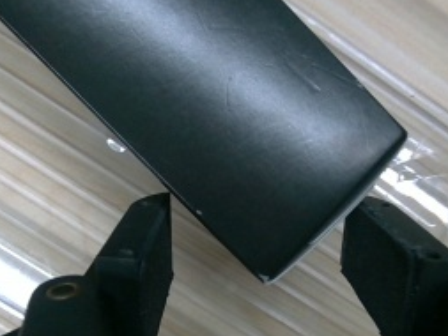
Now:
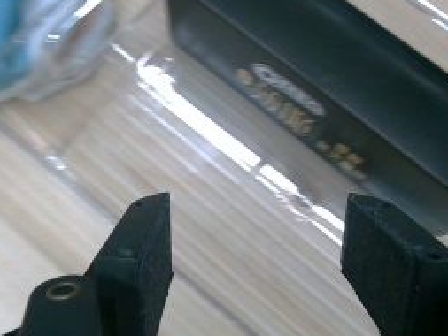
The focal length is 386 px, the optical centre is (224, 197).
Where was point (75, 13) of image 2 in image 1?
out of view
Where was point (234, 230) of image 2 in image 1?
[26, 192]
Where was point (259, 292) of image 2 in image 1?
hidden
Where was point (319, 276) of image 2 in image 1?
hidden
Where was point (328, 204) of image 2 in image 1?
hidden
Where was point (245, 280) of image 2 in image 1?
[50, 264]
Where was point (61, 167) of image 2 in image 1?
out of view
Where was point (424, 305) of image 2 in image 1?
on the gripper
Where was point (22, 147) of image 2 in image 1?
out of view
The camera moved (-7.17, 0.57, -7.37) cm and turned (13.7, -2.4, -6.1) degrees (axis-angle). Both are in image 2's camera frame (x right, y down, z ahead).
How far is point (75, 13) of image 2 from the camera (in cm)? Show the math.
Match in image 1: out of view, so can't triangulate
Depth by eye: about 19.8 cm
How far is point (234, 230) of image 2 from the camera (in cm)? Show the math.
Match in image 1: (26, 192)
Lens distortion: small
With the camera's turn undone = (26, 192) rotated by (-13.7, 2.4, 6.1) degrees = (39, 264)
Shift in x = 39 - 234 = -195 px
Pixels from centre = 39 - 224 = -185 px
Depth = (focal length * move right - pixels from centre * move ahead) / shift = (386 * (-7.17) - (-185) * (-7.37)) / (-195) = (-2767.62 - 1363.45) / (-195) = -4131.07 / (-195) = 21.2 cm
